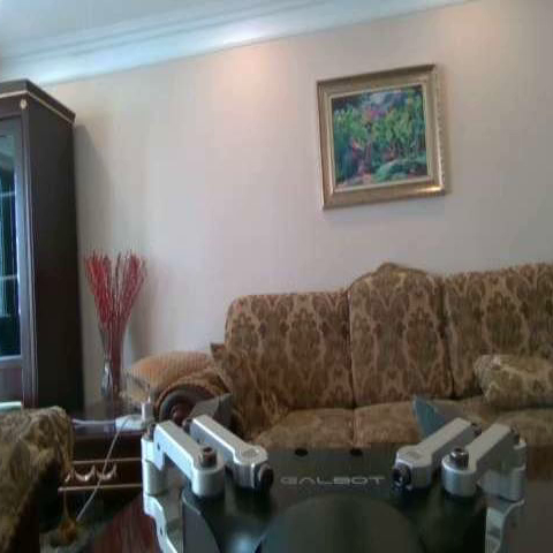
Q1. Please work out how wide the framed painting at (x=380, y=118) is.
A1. 0.79 m.

